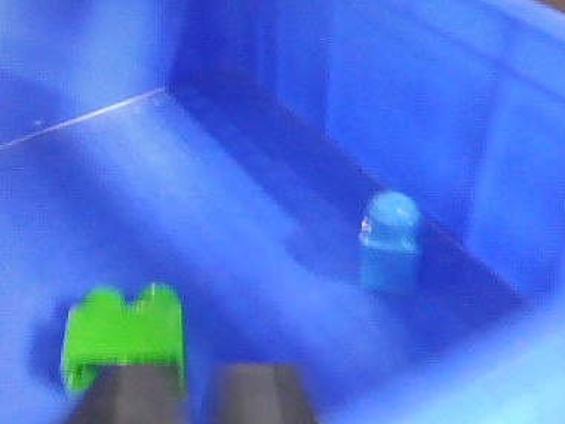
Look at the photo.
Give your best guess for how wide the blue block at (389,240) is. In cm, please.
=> roughly 3.1 cm
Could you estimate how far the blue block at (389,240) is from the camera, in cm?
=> roughly 41.5 cm
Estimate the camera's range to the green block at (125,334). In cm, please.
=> roughly 39.7 cm
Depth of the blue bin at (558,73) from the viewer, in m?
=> roughly 0.346 m
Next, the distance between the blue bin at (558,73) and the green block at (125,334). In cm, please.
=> roughly 25.0 cm
